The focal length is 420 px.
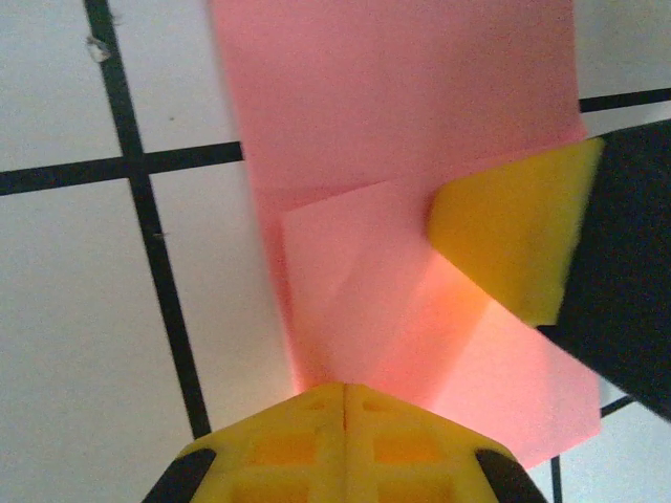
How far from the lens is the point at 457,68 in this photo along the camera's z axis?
0.102m

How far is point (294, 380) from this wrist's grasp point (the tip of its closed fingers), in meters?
0.012

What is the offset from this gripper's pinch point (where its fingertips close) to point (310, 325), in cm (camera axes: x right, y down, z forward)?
(-0.7, -1.8, 0.2)

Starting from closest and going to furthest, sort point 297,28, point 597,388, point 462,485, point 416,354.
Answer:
1. point 462,485
2. point 297,28
3. point 416,354
4. point 597,388

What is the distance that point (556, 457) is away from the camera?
13.2 cm

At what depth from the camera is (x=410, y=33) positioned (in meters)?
0.097

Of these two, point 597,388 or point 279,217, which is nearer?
point 279,217

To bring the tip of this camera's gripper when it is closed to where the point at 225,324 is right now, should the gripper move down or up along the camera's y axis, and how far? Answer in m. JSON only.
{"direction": "up", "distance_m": 0.019}

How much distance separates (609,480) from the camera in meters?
0.144

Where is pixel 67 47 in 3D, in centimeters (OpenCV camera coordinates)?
(-4.7, -3.6, 7.2)

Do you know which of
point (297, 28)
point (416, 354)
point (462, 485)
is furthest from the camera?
point (416, 354)

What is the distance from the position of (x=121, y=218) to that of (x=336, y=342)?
0.053 metres

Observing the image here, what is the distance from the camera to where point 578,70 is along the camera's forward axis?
117 millimetres

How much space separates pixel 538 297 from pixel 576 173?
0.022 m

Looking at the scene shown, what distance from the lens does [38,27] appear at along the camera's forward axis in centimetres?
7.1

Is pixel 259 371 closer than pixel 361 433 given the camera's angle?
No

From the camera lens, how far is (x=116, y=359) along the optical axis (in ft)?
0.267

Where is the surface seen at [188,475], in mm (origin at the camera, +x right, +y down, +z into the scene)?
(-20, 31, 58)

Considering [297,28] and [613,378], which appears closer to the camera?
[613,378]

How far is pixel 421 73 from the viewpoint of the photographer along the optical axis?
99mm

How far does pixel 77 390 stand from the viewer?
0.079 m

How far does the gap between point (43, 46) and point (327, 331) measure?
0.254ft

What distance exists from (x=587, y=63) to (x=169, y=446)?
0.485 ft

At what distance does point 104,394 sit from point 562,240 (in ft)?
0.295

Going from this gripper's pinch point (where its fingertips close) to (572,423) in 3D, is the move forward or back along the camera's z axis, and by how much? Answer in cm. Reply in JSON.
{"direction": "forward", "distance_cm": 4.0}

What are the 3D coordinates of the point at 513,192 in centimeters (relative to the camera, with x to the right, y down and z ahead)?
(3.4, -1.2, 7.9)

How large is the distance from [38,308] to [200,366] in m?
0.032
